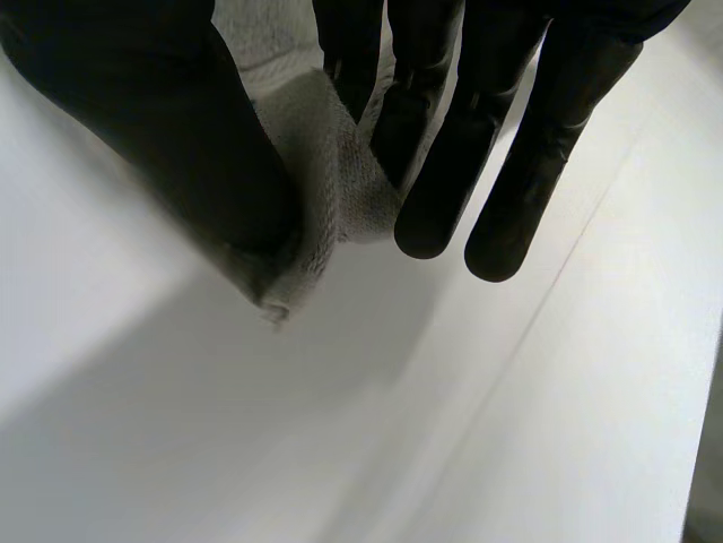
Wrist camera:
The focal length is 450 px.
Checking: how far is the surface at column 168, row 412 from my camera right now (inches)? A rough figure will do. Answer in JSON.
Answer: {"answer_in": 7}
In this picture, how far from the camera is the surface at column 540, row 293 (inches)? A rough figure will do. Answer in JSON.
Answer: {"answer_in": 10}
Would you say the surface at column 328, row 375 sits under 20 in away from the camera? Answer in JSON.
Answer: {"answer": true}
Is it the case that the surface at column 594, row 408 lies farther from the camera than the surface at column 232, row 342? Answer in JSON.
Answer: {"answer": true}
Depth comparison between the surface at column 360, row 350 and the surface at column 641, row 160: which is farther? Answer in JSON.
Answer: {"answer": "surface at column 641, row 160"}
